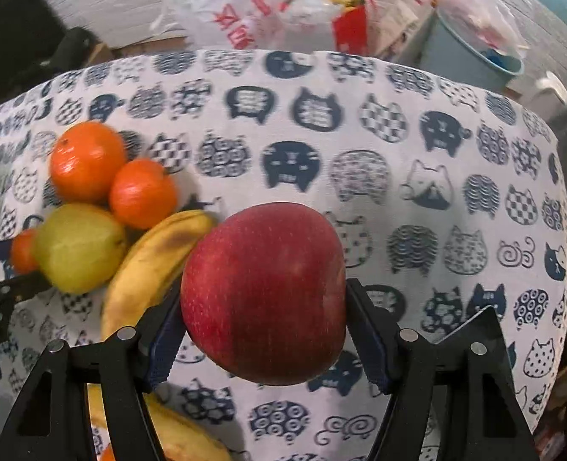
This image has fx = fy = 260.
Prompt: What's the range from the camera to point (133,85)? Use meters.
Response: About 0.18 meters

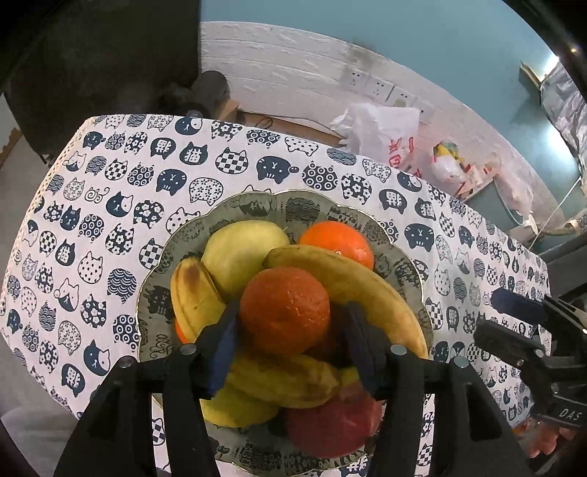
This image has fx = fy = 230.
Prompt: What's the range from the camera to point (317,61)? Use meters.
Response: About 0.53 meters

